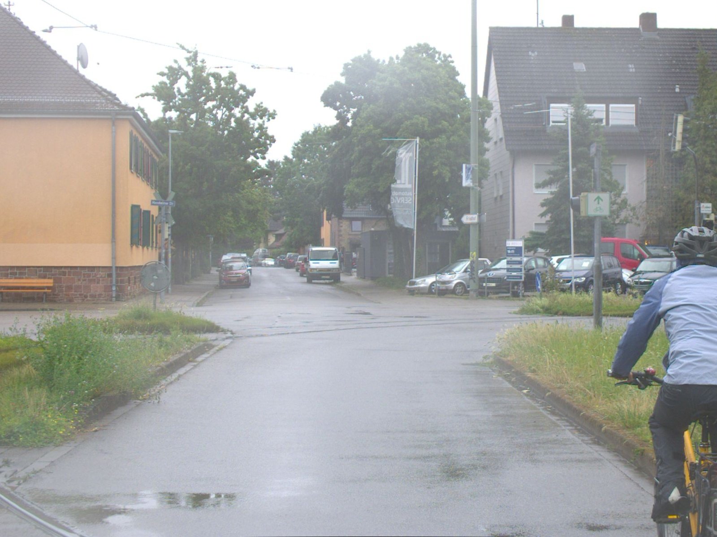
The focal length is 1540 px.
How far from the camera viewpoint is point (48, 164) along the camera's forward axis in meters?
54.5

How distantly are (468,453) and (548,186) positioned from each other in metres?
64.2

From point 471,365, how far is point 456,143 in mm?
48523

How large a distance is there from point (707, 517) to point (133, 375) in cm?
962

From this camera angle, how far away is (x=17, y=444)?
40.6 feet

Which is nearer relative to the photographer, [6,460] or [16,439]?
[6,460]

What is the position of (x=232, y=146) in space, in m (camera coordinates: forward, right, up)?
(79.88, -6.56, 6.33)

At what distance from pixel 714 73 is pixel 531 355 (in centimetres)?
5459

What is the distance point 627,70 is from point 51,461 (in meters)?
70.3

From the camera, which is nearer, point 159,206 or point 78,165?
point 78,165

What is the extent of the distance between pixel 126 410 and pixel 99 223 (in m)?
40.2

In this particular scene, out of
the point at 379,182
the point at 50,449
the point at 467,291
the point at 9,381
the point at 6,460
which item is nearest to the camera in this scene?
the point at 6,460

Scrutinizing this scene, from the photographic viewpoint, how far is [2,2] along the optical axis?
58.1 meters

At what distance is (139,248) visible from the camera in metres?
54.8

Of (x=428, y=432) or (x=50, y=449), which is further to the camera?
(x=428, y=432)

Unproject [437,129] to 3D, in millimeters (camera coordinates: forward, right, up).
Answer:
(70952, 3648, 6403)

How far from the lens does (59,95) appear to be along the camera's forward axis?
54.6 metres

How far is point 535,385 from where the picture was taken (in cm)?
1934

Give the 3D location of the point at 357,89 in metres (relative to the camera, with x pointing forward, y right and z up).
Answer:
(79.28, -0.06, 9.18)

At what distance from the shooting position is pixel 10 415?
44.6 feet

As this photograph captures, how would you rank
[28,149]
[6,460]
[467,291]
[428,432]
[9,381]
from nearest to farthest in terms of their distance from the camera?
[6,460] → [428,432] → [9,381] → [28,149] → [467,291]

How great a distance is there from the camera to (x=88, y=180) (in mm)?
54627

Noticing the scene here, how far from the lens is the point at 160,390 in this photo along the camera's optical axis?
15948 millimetres
